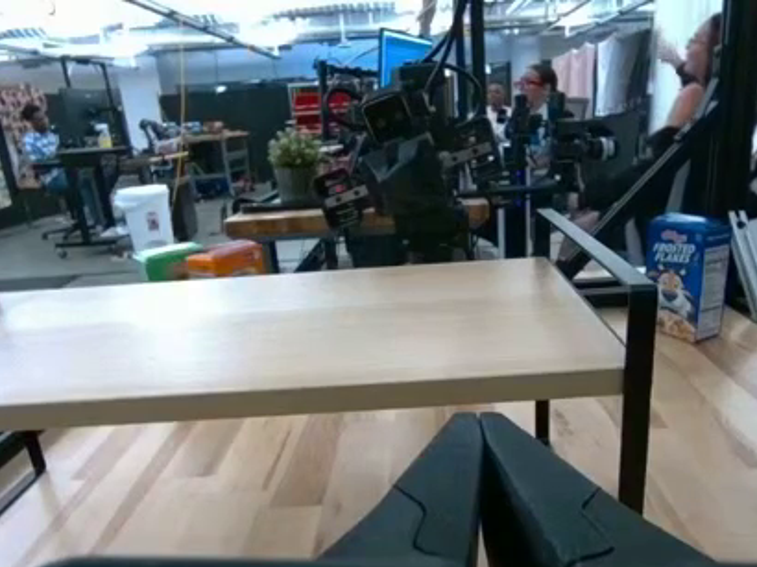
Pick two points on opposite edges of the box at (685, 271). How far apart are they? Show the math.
Real span ~ 13.0 cm
Edges: (680, 336), (691, 216)
Span in the image = sqrt((691 - 680)**2 + (336 - 216)**2) = 121 px
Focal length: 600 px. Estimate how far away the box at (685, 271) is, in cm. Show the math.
Distance = focal length * real span / span in the image = 600 * 13.0 / 121 = 64.5 cm
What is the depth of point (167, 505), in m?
0.430
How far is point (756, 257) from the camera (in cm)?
71.0
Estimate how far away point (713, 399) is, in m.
0.523
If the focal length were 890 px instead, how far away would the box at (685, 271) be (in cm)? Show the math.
Distance = focal length * real span / span in the image = 890 * 13.0 / 121 = 95.6 cm
